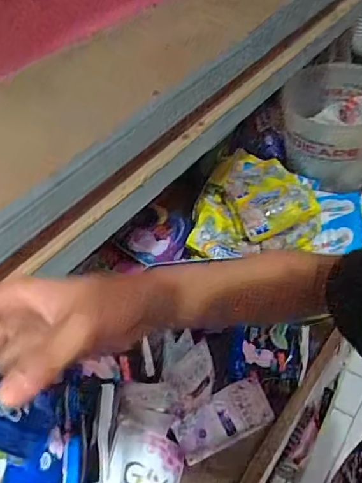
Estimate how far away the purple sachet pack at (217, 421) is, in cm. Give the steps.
Edge pixels: (178, 444), (265, 395)
Physical span ~ 15.5 cm
Apparent span = sqrt((265 - 178)**2 + (444 - 395)**2) = 100 px
Focal length ~ 480 px
Distance from the camera = focal length * physical span / apparent span = 480 * 15.5 / 100 = 74.4 cm
